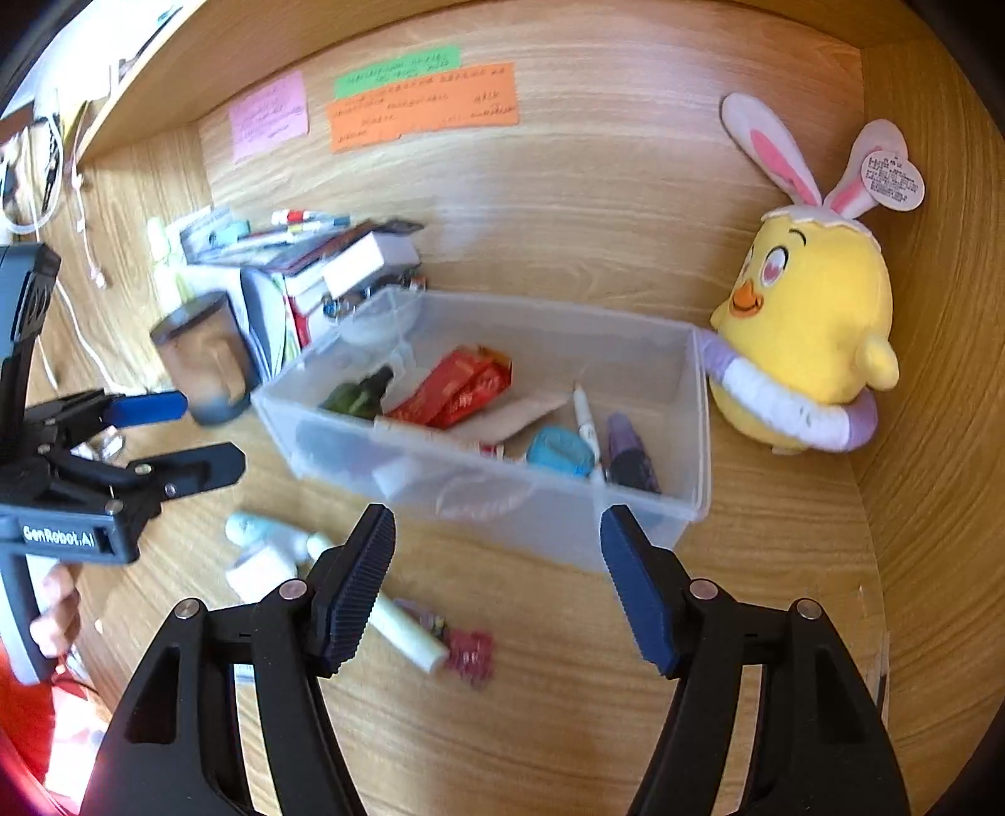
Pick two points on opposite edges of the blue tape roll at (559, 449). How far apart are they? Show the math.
Actual span ≈ 4.2 cm
Opposite edges: (530, 441), (596, 459)
Span in the image = √((596 − 530)² + (459 − 441)²) = 68 px
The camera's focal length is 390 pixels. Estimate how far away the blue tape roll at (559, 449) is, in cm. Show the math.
Distance = focal length × actual span ÷ span in the image = 390 × 4.2 ÷ 68 = 24.1 cm
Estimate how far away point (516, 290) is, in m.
0.381
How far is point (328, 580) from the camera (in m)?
0.074
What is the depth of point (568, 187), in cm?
30.0
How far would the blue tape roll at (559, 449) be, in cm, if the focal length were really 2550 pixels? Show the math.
Distance = focal length × actual span ÷ span in the image = 2550 × 4.2 ÷ 68 = 157.5 cm
